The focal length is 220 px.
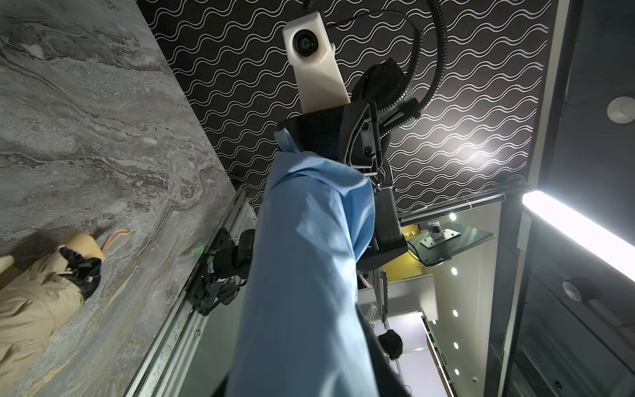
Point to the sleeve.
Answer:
(309, 258)

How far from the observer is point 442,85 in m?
0.61

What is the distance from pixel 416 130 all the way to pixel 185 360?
745 millimetres

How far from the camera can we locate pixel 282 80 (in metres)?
0.62

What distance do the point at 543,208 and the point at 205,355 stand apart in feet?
3.00

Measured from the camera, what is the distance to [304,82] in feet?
0.72

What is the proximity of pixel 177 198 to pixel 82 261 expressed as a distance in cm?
23.7

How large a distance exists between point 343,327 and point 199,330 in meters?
0.49

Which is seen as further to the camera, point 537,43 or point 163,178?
point 537,43

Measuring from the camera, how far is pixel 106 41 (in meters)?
0.40

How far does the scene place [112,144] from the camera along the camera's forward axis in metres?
0.37

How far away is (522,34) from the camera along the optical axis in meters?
0.55

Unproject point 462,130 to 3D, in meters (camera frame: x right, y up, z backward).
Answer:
(0.442, 0.160, -0.653)

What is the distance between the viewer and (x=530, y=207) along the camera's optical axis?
645mm

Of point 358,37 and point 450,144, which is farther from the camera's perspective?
point 450,144

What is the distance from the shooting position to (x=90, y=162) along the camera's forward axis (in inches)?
12.85

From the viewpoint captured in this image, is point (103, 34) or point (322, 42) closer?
point (322, 42)

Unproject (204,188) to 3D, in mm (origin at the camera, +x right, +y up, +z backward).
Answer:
(-281, -1, -575)
